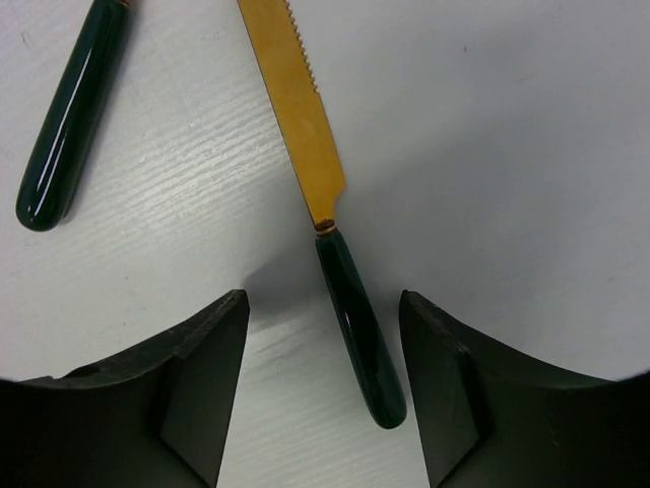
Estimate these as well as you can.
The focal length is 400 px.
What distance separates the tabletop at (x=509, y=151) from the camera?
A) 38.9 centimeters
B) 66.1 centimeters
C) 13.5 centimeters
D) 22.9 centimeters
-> C) 13.5 centimeters
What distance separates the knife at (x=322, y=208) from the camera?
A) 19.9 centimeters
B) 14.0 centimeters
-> B) 14.0 centimeters
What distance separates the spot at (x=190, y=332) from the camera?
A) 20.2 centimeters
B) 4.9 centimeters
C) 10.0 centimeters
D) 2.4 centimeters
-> C) 10.0 centimeters
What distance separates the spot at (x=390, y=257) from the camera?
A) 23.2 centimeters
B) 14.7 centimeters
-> B) 14.7 centimeters
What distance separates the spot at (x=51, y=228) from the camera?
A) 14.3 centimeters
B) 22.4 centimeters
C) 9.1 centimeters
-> A) 14.3 centimeters
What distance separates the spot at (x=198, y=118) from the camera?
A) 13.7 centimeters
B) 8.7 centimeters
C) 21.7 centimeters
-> A) 13.7 centimeters
